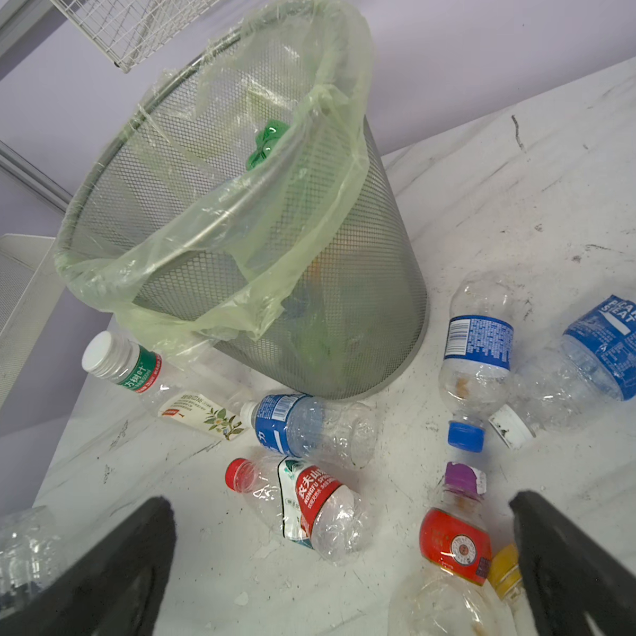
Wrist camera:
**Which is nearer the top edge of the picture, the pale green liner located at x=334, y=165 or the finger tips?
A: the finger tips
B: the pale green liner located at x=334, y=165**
B

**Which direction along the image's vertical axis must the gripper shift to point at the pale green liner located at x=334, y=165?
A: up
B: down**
A

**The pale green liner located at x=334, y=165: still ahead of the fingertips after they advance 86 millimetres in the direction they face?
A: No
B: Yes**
B

